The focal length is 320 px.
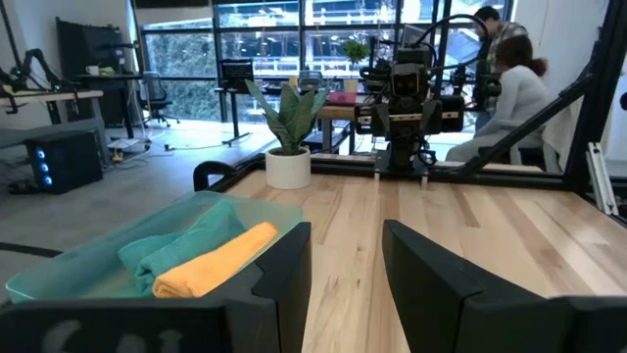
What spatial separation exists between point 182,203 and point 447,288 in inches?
17.72

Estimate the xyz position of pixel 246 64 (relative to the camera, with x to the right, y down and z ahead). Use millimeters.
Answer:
(-830, -1377, 3760)

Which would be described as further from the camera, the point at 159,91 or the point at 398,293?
the point at 159,91

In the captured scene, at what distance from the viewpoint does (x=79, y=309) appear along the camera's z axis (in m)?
0.035

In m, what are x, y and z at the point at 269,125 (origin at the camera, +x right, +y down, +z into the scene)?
(-0.096, -0.114, 0.659)

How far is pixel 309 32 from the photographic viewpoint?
12.190 ft

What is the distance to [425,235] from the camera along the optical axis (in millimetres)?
474

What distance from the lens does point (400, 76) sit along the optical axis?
55.1 cm

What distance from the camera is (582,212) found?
1.824 feet

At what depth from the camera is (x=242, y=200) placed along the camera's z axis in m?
0.452

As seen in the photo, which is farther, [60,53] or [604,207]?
[60,53]

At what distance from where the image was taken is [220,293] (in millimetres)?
59

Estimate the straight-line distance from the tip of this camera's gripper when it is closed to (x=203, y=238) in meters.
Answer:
0.333

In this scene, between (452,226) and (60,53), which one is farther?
(60,53)

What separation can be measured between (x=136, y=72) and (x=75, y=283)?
14.475ft

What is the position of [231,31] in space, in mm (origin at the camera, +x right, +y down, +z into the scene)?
(-1051, -1842, 3922)

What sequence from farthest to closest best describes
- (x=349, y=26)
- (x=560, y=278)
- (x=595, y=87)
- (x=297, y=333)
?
(x=349, y=26)
(x=595, y=87)
(x=560, y=278)
(x=297, y=333)

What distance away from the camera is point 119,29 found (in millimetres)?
4085

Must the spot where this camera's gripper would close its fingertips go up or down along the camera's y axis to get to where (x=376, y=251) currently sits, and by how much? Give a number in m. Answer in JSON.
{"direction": "down", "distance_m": 0.078}

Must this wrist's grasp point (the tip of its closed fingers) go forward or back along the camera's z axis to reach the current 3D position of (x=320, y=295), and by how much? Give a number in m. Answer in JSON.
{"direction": "forward", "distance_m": 0.238}

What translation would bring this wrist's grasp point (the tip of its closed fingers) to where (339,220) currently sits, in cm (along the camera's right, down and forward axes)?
(2.8, 4.6, 40.7)

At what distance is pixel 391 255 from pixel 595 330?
0.198 feet

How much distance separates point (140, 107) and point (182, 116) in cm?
52.3

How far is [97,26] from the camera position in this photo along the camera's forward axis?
12.844 ft

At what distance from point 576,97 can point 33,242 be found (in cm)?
260.2

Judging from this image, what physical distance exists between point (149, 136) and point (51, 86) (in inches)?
63.17

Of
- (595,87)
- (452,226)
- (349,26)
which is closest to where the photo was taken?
(452,226)
